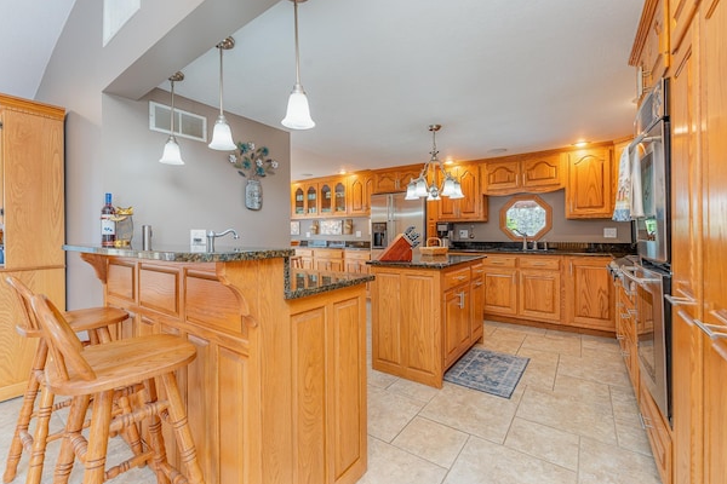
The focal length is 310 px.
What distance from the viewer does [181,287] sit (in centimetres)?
137

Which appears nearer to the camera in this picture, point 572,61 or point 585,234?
point 572,61

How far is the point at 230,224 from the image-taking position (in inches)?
112

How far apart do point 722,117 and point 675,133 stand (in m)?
0.54

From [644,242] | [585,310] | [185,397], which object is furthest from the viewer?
[585,310]

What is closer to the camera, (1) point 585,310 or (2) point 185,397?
(2) point 185,397

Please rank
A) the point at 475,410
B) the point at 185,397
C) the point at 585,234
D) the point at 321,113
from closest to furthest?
the point at 185,397 < the point at 475,410 < the point at 321,113 < the point at 585,234

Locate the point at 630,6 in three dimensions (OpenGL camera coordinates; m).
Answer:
(1.31, 1.16, -1.54)

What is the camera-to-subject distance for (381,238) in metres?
5.33

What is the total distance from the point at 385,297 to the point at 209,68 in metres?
2.10

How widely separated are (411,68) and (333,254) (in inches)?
157

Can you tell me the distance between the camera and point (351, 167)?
17.3 feet

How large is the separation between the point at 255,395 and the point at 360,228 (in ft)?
17.2

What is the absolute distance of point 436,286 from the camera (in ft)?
7.80

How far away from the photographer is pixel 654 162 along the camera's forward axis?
4.73 feet

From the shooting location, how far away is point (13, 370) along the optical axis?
2.27 metres

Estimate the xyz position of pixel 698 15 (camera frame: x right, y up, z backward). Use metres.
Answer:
(1.01, 0.69, -0.95)

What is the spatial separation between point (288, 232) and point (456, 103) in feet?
6.69

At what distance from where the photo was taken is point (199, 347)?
4.19 ft

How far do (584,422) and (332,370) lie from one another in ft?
5.63

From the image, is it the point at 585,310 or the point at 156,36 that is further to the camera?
the point at 585,310

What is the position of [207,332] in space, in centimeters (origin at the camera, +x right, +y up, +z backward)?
(-62, -36, -125)

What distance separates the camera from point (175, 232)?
7.97ft
